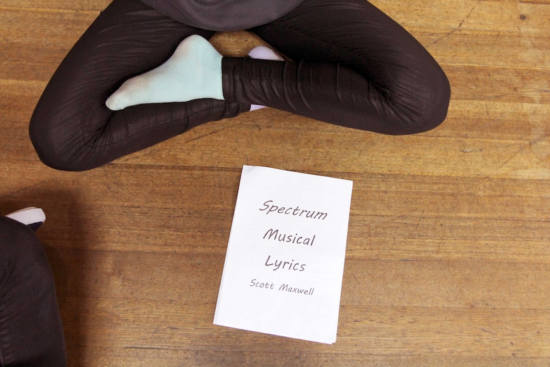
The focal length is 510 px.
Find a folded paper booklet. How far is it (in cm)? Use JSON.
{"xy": [285, 255], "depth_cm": 92.1}
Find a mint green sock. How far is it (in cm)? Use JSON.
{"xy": [176, 78], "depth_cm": 85.8}
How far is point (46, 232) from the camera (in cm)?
92.6
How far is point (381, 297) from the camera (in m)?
0.916
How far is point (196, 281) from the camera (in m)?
0.913
